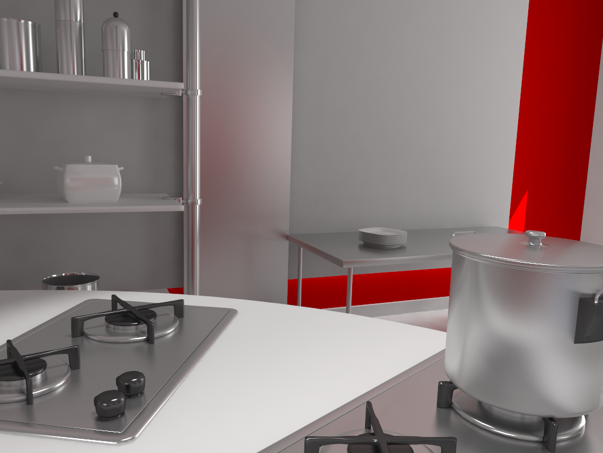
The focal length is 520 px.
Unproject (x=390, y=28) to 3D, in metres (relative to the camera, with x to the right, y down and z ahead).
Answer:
(0.53, -1.19, 3.13)

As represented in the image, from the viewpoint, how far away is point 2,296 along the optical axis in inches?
40.3

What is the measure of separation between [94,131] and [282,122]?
97cm

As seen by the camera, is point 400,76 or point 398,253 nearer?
point 398,253

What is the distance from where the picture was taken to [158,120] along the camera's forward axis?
2700mm

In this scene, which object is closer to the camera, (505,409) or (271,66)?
(505,409)

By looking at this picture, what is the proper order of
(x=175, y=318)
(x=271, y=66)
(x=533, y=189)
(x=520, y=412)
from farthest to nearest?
(x=533, y=189) → (x=271, y=66) → (x=175, y=318) → (x=520, y=412)

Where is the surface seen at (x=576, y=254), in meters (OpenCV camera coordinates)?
(0.29, 0.03, 0.56)

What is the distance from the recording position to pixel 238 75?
108 inches

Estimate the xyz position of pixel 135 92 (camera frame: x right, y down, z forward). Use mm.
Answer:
(-768, -616, 2411)

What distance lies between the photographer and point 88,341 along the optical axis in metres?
0.80

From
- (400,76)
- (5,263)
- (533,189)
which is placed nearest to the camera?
(5,263)

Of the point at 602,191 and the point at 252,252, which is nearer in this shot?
the point at 252,252

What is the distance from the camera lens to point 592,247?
0.60 metres

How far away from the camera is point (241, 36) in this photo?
2.73 metres

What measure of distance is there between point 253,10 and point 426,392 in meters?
2.49

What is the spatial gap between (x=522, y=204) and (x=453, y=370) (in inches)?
152

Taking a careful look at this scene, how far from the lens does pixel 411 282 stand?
384 centimetres

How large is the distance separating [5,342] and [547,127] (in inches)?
165

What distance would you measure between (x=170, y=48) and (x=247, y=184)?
31.5 inches

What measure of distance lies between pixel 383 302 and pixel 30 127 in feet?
8.17

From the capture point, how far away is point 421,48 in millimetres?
3227

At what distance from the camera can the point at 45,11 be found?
2434 mm
